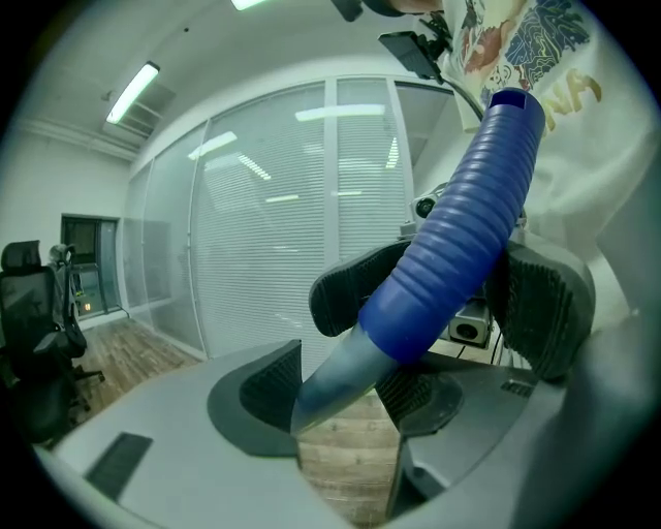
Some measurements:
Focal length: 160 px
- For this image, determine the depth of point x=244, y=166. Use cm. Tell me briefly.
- The depth of point x=244, y=166 is 93.7 cm.
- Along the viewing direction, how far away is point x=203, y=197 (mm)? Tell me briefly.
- Seen from the camera, point x=203, y=197 lies at a depth of 997 mm.
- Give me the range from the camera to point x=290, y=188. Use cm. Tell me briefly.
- Looking through the camera, point x=290, y=188 is about 90.6 cm away.
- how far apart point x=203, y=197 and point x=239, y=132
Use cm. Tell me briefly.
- The distance of point x=203, y=197 from point x=239, y=132 is about 61.0 cm.
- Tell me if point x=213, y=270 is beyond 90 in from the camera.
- No
